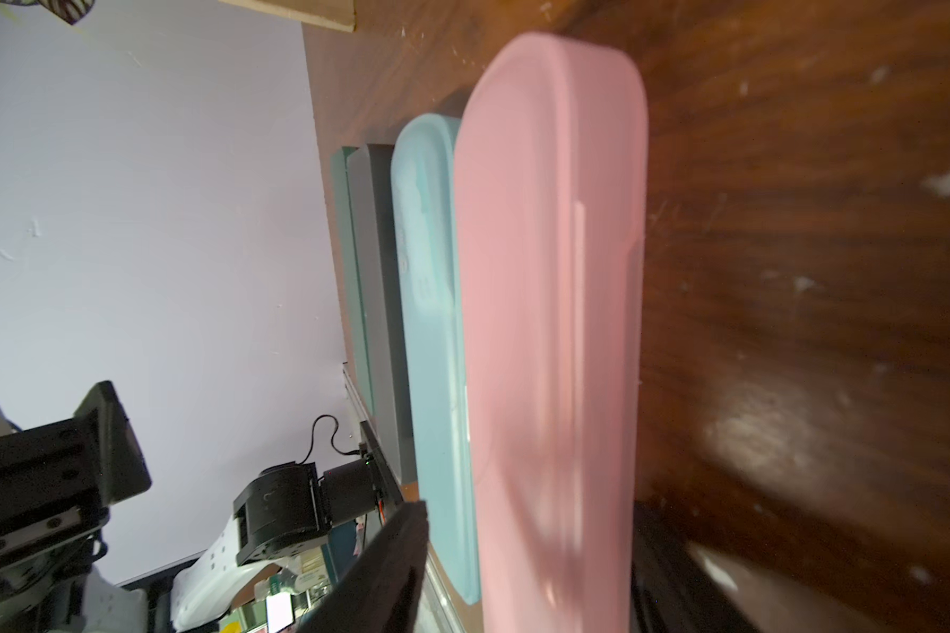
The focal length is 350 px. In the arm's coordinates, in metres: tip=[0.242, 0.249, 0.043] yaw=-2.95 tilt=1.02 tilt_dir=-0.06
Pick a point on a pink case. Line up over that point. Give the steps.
Pink case: pixel (551, 151)
Where the gripper would land: (509, 523)
Offset right in the picture ~ 0.009 m
Offset up in the picture ~ 0.085 m
Picture right, in the arm's axes = (cos(yaw), sin(yaw)) = (cos(-2.95), sin(-2.95)) = (-0.982, -0.190)
Picture up, in the arm's axes = (-sin(yaw), cos(yaw)) = (0.190, -0.982)
Move = offset right * picture right + offset up * picture up = 0.009 * (-0.982, -0.190) + 0.085 * (0.190, -0.982) = (0.007, -0.085) m
Target = tip + move = (0.242, 0.249) + (0.007, -0.085) = (0.249, 0.164) m
Length of the move = sqrt(0.007**2 + (-0.085)**2) = 0.085 m
Lined up before the move (within 0.02 m)? 0.085 >= 0.02, so no
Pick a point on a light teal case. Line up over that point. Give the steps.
Light teal case: pixel (423, 149)
Where the gripper would land: (509, 523)
Offset right in the picture ~ -0.081 m
Offset up in the picture ~ 0.099 m
Picture right, in the arm's axes = (cos(yaw), sin(yaw)) = (cos(-2.95), sin(-2.95)) = (-0.982, -0.190)
Picture up, in the arm's axes = (-sin(yaw), cos(yaw)) = (0.190, -0.982)
Move = offset right * picture right + offset up * picture up = -0.081 * (-0.982, -0.190) + 0.099 * (0.190, -0.982) = (0.098, -0.082) m
Target = tip + move = (0.242, 0.249) + (0.098, -0.082) = (0.340, 0.167) m
Length of the move = sqrt(0.098**2 + (-0.082)**2) = 0.128 m
Lined up before the move (within 0.02 m)? 0.128 >= 0.02, so no
